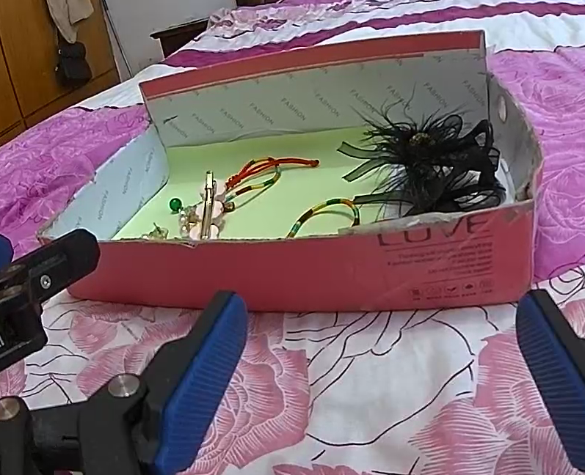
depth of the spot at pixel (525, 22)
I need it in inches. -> 24.3 in
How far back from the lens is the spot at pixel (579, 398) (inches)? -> 2.6 in
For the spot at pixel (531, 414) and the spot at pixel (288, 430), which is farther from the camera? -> the spot at pixel (288, 430)
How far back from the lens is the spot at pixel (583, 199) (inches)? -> 8.2 in
